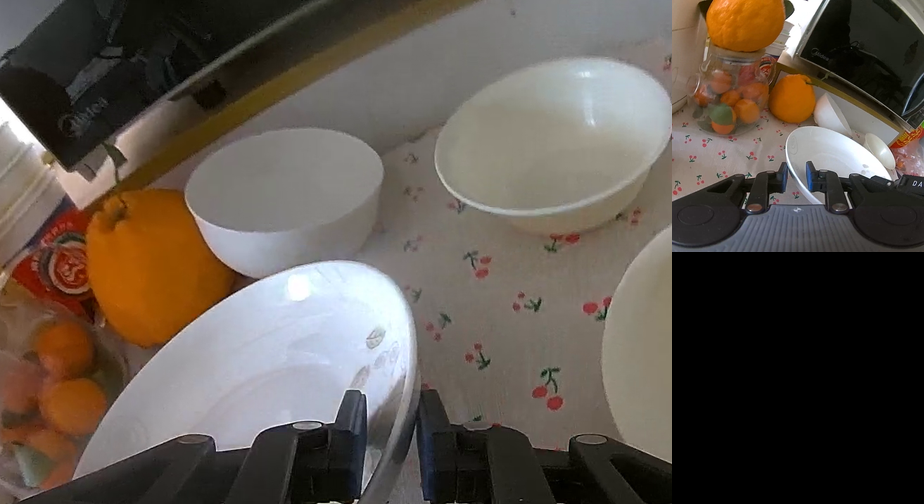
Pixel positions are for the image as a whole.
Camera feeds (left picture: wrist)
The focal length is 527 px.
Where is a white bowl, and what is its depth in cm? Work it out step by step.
Position in the image: (287, 206)
Endpoints: (196, 219), (383, 179)
Size in the image = √((383 − 196)² + (219 − 179)²) = 191 px
True size ≈ 10.1 cm
Distance = focal length × true size ÷ size in the image = 527 × 10.1 ÷ 191 = 27.9 cm
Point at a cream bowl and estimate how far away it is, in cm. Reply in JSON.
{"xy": [554, 143], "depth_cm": 27.3}
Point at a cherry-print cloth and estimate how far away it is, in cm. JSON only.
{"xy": [501, 312], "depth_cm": 22.9}
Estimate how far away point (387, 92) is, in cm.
33.8
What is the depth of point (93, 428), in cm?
27.7
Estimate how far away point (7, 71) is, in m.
0.239
